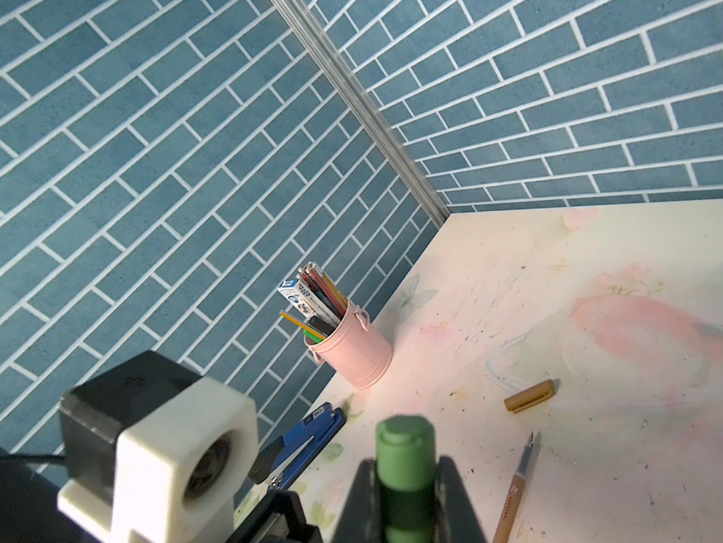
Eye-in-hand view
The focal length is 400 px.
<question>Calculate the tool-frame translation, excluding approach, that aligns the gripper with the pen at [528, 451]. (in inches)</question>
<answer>Move the gripper 5.1 in right and 10.5 in down.</answer>
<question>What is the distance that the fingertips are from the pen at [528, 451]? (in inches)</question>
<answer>I'd put it at 14.5 in.</answer>
